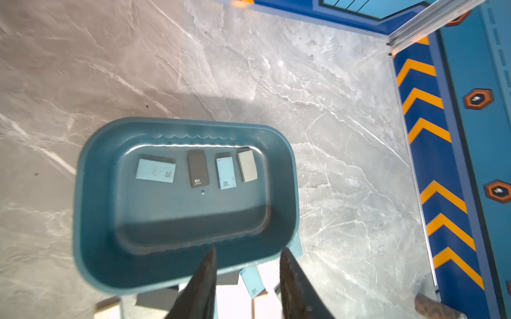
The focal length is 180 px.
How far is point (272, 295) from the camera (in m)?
0.288
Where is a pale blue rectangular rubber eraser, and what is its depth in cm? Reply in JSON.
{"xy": [151, 171], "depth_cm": 23.5}
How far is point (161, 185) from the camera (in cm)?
24.5
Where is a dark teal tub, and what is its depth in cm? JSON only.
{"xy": [148, 226], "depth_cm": 23.4}
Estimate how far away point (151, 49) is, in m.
0.266
